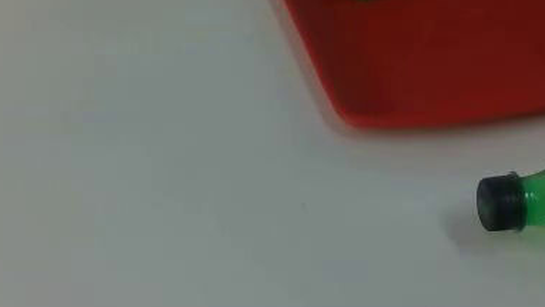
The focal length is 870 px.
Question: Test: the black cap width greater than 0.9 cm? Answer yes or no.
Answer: Yes.

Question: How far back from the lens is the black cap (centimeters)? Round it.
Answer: 46 cm.

